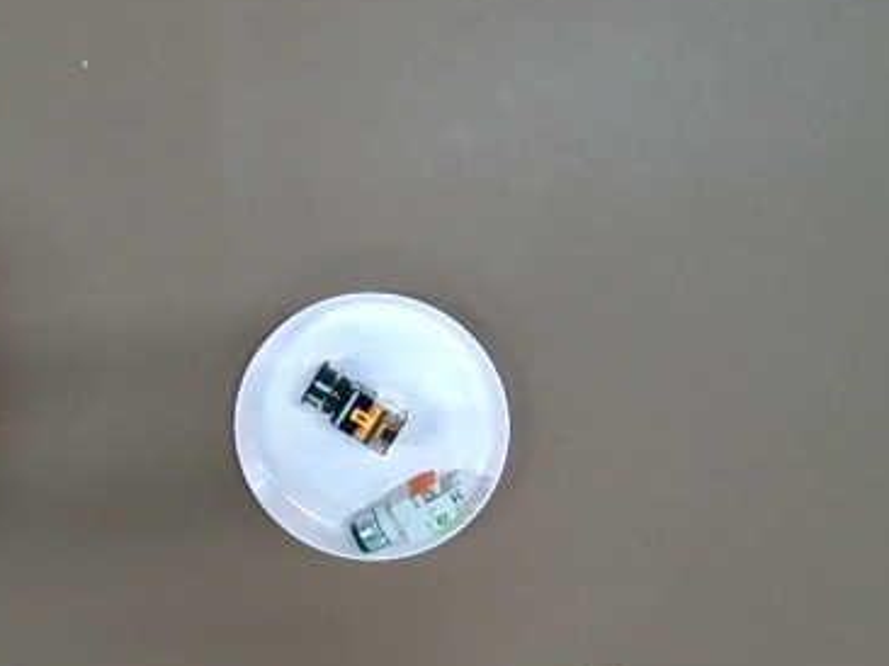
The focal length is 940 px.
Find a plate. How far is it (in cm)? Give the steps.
Position in the image: (399, 346)
Opposite edges: (234, 427), (508, 427)
Size in the image = 508 - 234 = 274 px
True size ≈ 18.5 cm
Distance = focal length × true size / size in the image = 940 × 18.5 / 274 = 63.5 cm
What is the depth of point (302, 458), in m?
0.652
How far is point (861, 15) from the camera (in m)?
0.587
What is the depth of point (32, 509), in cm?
67.4
